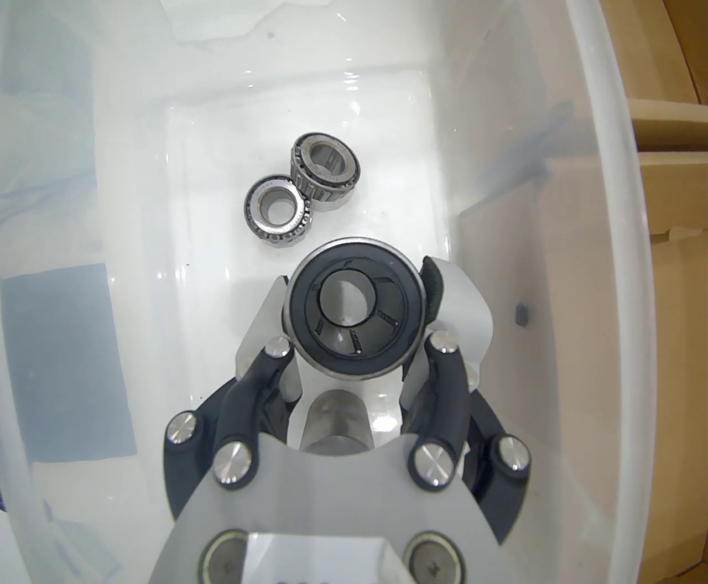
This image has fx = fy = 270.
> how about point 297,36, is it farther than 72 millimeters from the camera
Yes.
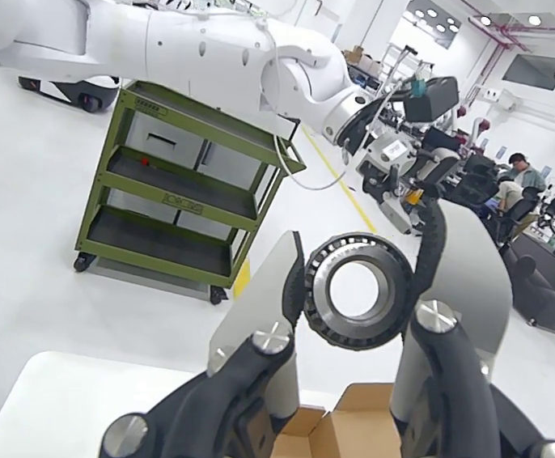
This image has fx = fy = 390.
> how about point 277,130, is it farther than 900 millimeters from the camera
Yes.
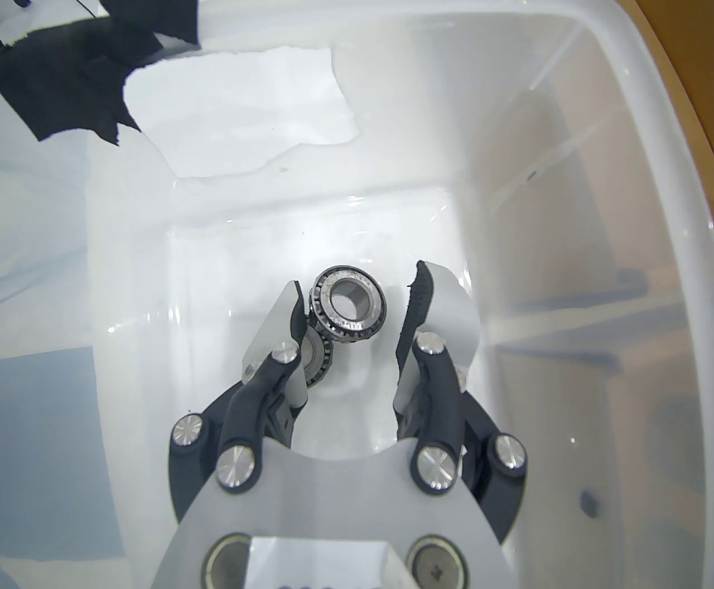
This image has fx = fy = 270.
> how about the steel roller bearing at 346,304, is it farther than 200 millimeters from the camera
No.
